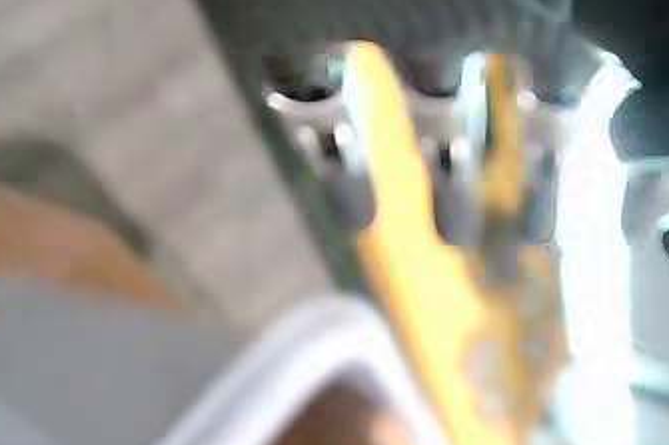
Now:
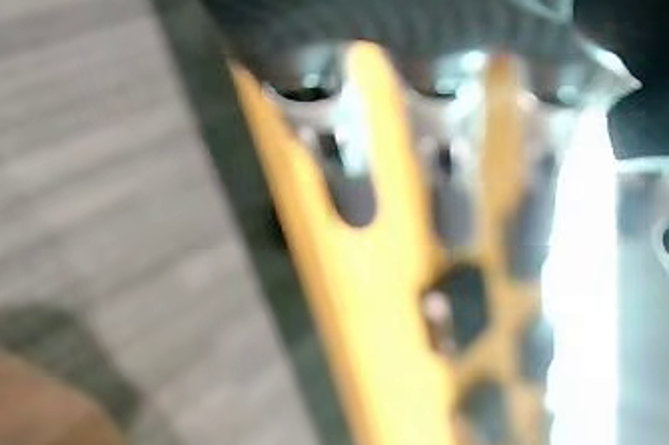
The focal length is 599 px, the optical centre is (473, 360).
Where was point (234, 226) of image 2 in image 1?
[216, 43]
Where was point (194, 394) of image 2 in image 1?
[202, 233]
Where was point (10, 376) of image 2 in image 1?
[12, 209]
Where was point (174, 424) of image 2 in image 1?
[187, 265]
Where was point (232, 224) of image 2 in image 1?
[214, 40]
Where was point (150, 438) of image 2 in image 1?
[166, 279]
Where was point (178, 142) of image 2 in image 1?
out of view
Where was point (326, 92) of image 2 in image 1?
on the gripper
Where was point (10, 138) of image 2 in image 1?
out of view
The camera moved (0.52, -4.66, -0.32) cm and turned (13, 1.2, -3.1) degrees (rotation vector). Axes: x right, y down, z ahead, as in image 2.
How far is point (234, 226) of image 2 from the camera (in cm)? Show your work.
In image 1: (216, 43)
Lens distortion: small
With the camera's turn undone = (216, 43) rotated by (-13, -1.2, 3.1) degrees = (237, 187)
Shift in y = 187 - 226 = -39 px
Pixels from centre = 187 - 360 = -173 px
Depth = (focal length × move down - pixels from centre × move ahead) / shift = (599 × (-4.66) - (-173) × (-0.32)) / (-39) = (-2791.34 - 55.36) / (-39) = -2846.7 / (-39) = 73.0 cm
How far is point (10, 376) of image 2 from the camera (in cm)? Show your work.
In image 1: (12, 209)
Lens distortion: small
With the camera's turn undone = (12, 209) rotated by (-13, -1.2, 3.1) degrees = (13, 322)
Shift in y = 322 - 376 = -54 px
Pixels from centre = 322 - 360 = -38 px
Depth = (focal length × move down - pixels from centre × move ahead) / shift = (599 × (-4.66) - (-38) × (-0.32)) / (-54) = (-2791.34 - 12.16) / (-54) = -2803.5 / (-54) = 51.9 cm
